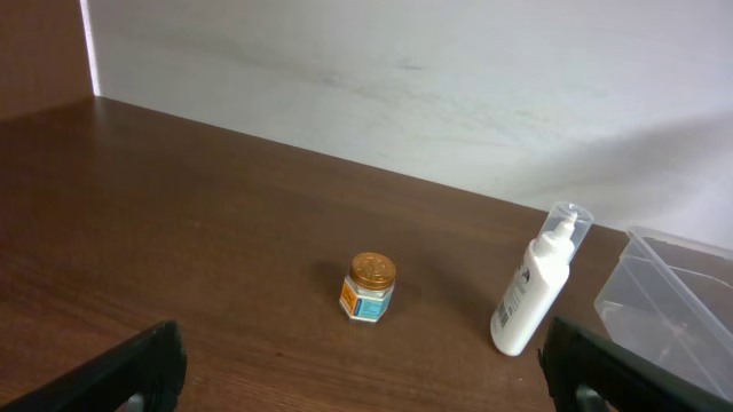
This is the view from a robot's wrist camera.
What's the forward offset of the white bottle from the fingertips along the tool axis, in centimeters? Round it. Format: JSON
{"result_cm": 16}

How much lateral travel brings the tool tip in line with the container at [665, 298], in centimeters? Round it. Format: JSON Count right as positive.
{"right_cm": 25}

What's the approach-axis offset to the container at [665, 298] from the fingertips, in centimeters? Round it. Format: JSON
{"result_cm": 17}

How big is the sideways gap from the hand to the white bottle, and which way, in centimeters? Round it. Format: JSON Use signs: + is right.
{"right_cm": 13}

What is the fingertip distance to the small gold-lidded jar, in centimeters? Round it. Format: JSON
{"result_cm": 21}

